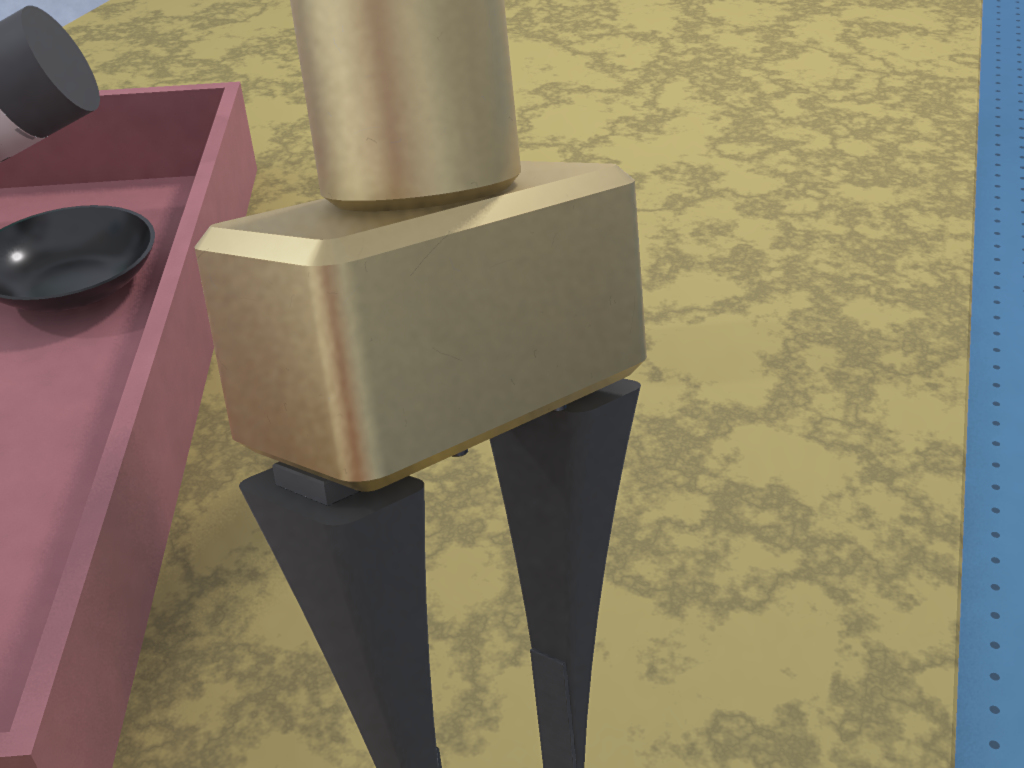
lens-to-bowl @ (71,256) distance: 80.0 centimetres
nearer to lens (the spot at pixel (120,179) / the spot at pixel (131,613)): the spot at pixel (131,613)
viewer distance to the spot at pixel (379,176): 24.6 centimetres
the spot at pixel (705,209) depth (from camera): 83.4 centimetres
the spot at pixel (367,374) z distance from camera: 23.2 centimetres
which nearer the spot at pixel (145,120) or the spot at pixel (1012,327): the spot at pixel (145,120)
